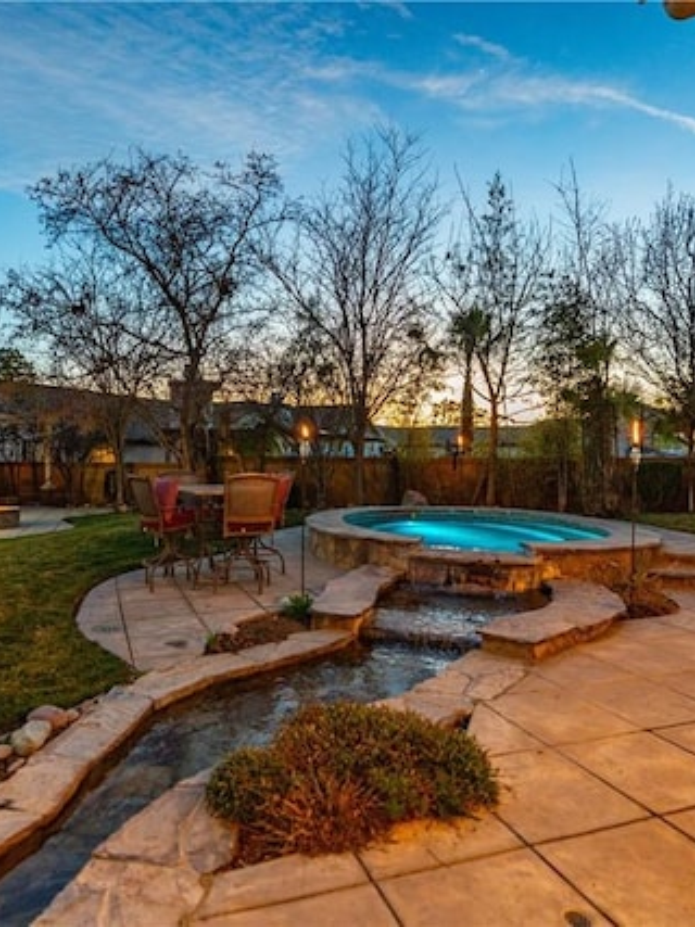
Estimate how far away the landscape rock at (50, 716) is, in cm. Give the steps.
Edges: (29, 712), (74, 721)
True size ≈ 24.9 cm
Apparent size = √((74 - 29)² + (721 - 712)²) = 46 px
Focal length ≈ 600 px
Distance from the camera = focal length · true size / apparent size = 600 · 24.9 / 46 = 324.8 cm
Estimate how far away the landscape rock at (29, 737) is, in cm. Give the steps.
Edges: (14, 751), (51, 722)
True size ≈ 23.4 cm
Apparent size = √((51 - 14)² + (751 - 722)²) = 47 px
Distance from the camera = focal length · true size / apparent size = 600 · 23.4 / 47 = 298.7 cm
